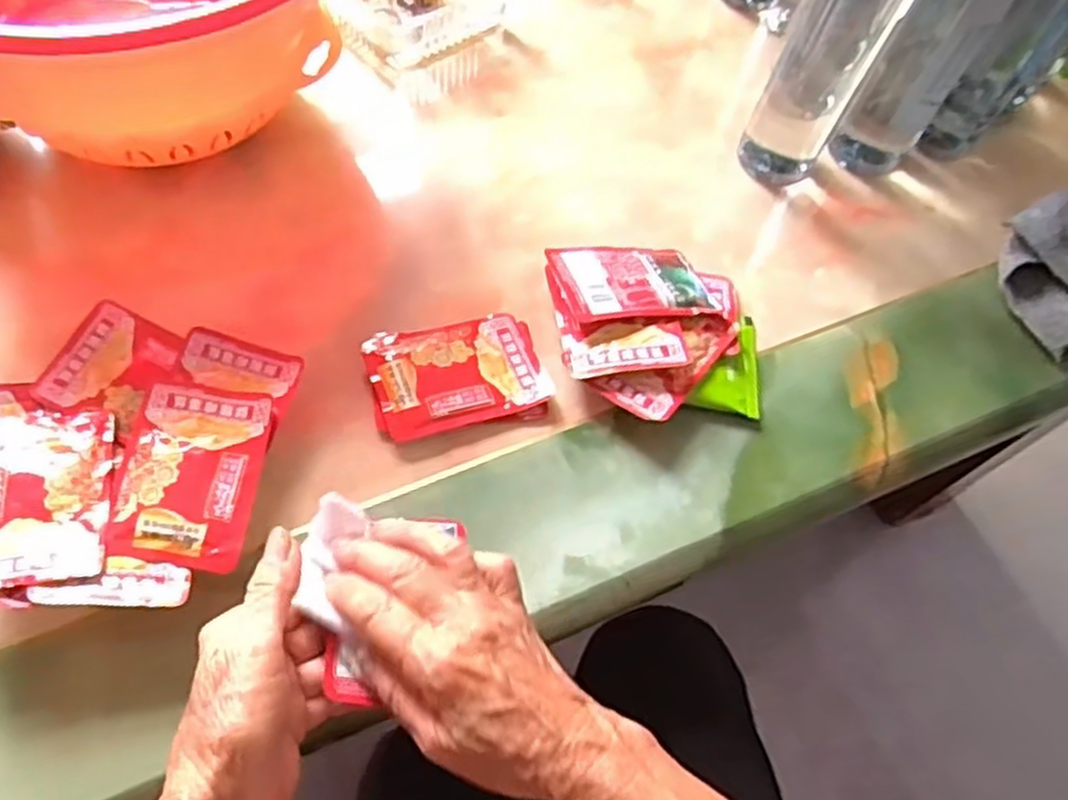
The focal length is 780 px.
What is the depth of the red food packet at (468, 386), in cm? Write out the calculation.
Endpoints: (374, 417), (550, 379)
Physical size ≈ 10.7 cm
Size in pixels = √((550 - 374)² + (417 - 379)²) = 180 px
Depth = focal length × physical size / size in pixels = 780 × 10.7 / 180 = 46.4 cm
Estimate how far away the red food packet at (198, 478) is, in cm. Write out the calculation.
Endpoints: (207, 388), (173, 563)
Physical size ≈ 9.2 cm
Size in pixels = √((207 - 173)² + (563 - 388)²) = 178 px
Depth = focal length × physical size / size in pixels = 780 × 9.2 / 178 = 40.3 cm
